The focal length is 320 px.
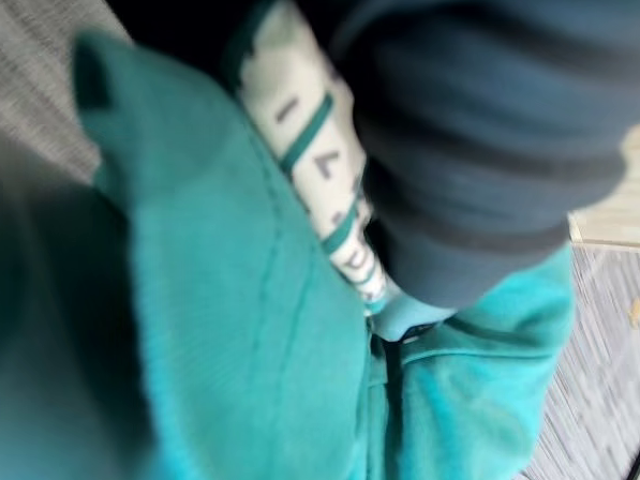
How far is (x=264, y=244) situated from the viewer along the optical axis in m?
0.057

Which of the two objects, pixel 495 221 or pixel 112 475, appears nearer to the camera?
pixel 112 475

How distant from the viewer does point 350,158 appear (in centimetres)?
6.6

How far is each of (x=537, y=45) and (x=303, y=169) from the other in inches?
1.64

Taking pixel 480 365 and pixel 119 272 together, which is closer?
pixel 119 272

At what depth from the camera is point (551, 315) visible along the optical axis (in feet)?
0.342

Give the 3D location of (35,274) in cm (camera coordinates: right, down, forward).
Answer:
(-4.4, 0.5, 5.0)

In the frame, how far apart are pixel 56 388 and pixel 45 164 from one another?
0.197ft

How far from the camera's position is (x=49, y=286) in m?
0.050

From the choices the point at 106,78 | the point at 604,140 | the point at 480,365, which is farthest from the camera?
the point at 480,365

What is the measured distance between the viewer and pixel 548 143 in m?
0.063

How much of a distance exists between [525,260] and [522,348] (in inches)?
1.49

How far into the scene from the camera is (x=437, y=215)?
0.075 meters

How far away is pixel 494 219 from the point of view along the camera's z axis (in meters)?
0.075

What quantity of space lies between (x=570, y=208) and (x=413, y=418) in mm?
74

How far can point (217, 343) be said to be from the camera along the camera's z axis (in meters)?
0.052

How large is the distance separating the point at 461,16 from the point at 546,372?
0.107 m

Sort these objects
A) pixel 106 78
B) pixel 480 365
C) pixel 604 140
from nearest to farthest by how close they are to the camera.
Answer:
1. pixel 106 78
2. pixel 604 140
3. pixel 480 365

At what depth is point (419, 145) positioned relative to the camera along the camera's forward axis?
2.61 inches

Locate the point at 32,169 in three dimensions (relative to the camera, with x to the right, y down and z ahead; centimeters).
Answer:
(-6.6, -1.6, 7.5)

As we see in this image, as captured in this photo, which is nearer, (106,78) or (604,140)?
(106,78)

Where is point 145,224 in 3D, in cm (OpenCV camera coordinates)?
(-2.3, -0.2, 4.3)

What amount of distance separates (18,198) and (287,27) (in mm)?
62
